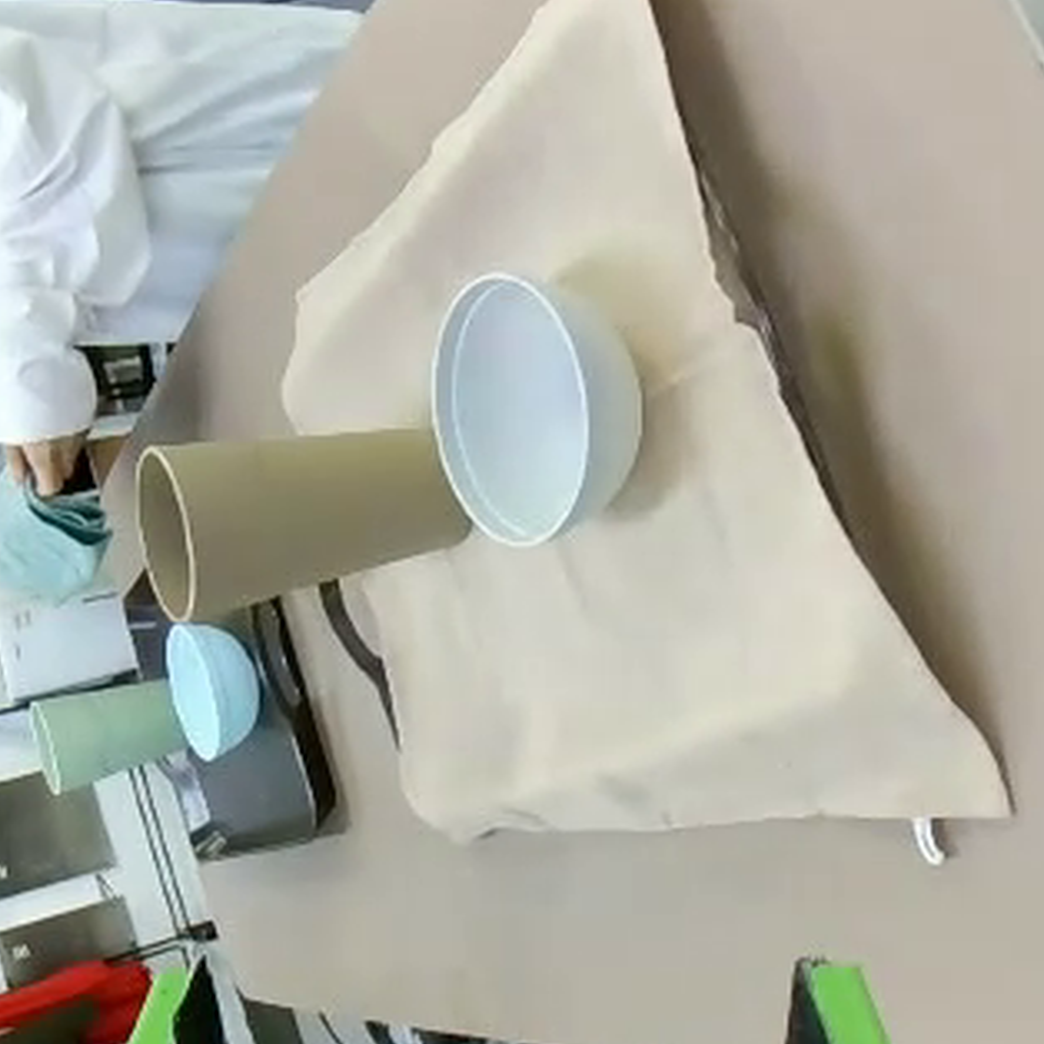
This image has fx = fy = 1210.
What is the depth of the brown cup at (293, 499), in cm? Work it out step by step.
True size ≈ 7.1 cm
Endpoints: (275, 439), (318, 579)
Size in the image = √((318 - 275)² + (579 - 439)²) = 146 px
Distance = focal length × true size / size in the image = 1210 × 7.1 / 146 = 58.8 cm
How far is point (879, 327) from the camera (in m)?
0.39
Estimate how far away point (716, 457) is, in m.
0.46
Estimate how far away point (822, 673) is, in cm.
41.9
